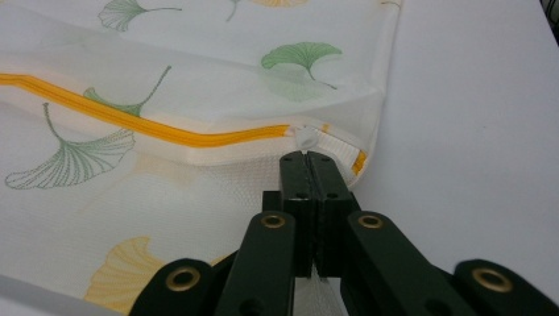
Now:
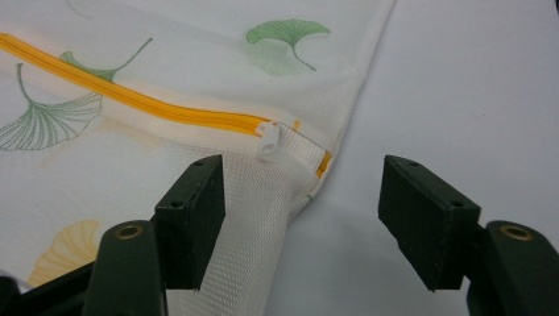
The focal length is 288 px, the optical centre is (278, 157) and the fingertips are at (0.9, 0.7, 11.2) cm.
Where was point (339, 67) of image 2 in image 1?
[358, 85]
